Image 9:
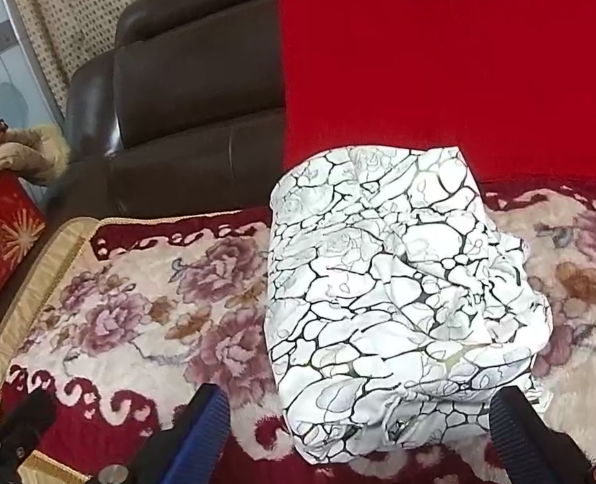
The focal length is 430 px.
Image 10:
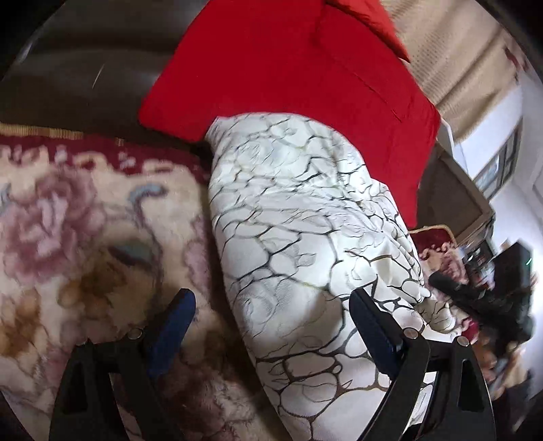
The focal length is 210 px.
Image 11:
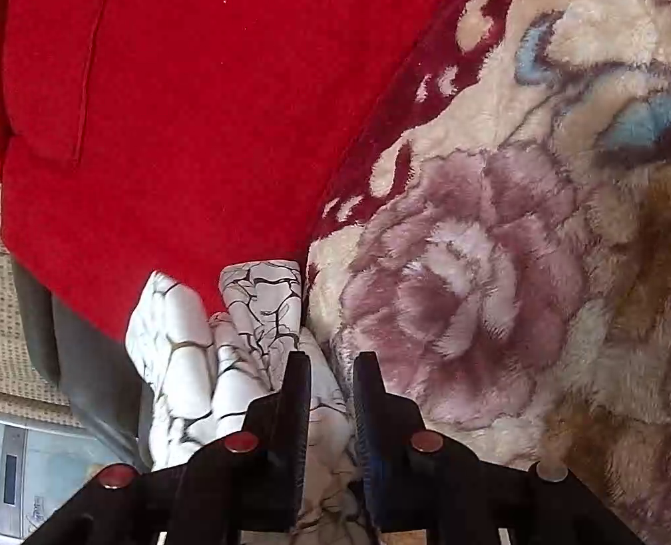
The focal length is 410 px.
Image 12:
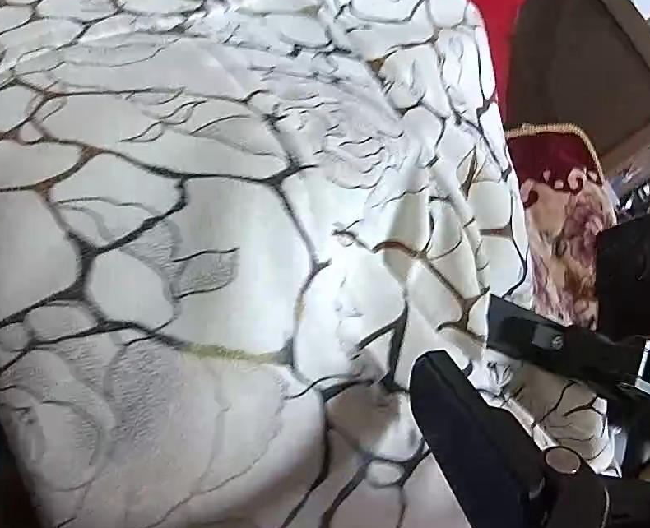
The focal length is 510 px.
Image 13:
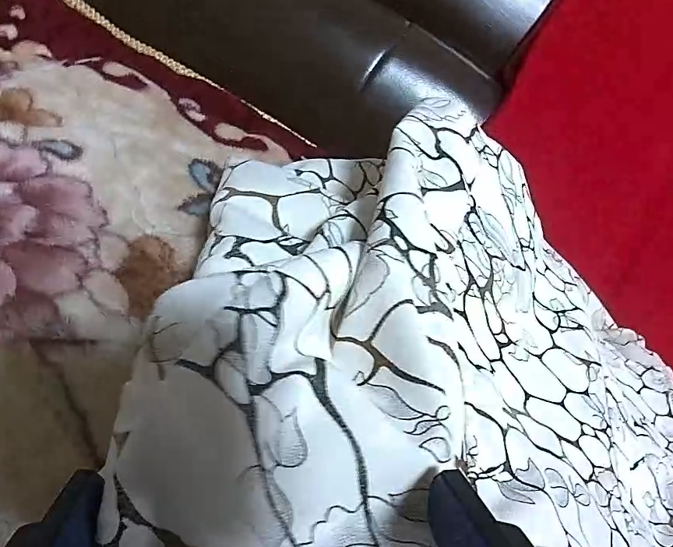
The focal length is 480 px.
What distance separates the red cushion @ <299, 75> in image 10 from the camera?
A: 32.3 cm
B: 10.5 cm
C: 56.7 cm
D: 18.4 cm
A
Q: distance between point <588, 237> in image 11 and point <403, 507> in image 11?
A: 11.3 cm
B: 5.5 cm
A
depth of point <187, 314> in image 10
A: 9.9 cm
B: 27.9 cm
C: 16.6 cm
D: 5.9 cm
A
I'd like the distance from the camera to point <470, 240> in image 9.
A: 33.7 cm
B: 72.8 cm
A
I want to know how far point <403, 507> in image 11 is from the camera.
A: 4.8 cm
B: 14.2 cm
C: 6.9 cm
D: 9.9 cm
C
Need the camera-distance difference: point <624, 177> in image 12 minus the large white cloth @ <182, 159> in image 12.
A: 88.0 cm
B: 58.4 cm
A
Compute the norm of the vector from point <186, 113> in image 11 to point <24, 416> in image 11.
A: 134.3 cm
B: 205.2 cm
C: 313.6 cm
A
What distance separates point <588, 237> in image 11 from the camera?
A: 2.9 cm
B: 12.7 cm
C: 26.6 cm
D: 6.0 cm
B
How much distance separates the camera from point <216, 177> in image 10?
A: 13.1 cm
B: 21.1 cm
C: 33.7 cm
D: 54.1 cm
B
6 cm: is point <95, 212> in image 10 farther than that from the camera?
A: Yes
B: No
A
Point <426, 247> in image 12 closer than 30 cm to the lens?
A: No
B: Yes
B
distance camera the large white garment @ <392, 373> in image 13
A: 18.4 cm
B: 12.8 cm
B
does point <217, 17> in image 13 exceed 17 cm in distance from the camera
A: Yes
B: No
A
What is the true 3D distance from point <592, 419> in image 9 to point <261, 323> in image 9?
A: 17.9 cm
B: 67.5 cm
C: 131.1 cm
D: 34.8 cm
D
